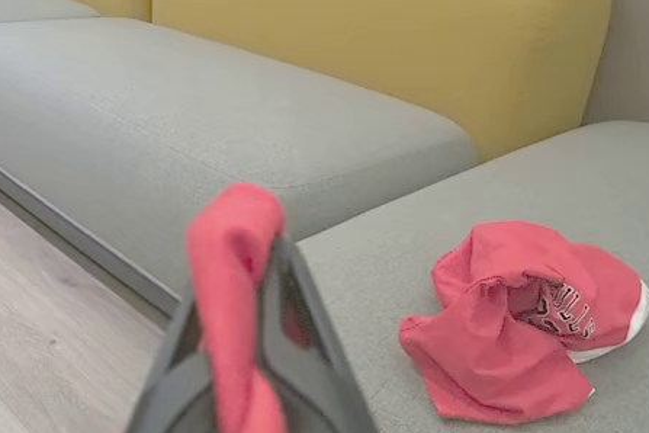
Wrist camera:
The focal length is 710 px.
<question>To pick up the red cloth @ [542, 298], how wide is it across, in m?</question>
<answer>Approximately 0.142 meters.</answer>
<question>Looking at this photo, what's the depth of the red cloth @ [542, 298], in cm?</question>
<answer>Approximately 52.9 centimeters.</answer>
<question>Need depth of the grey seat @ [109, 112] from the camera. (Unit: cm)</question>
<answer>Approximately 120.6 centimeters.</answer>
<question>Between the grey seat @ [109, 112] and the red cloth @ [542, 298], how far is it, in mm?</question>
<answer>Approximately 850 millimeters.</answer>
